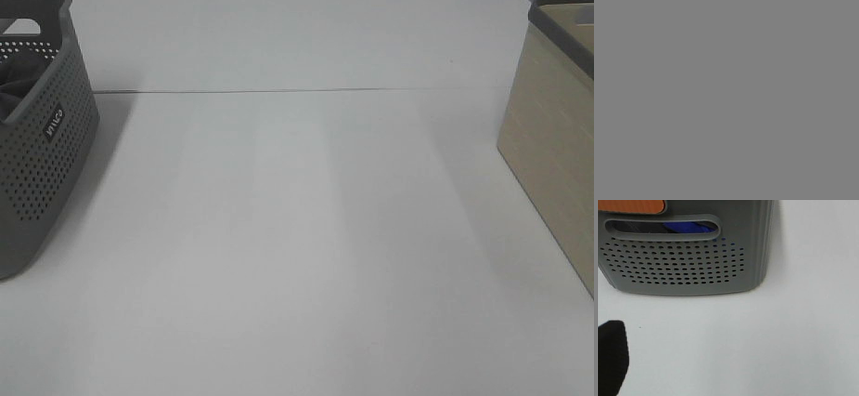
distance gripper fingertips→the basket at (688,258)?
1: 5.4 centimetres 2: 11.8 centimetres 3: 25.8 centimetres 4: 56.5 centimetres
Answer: 3
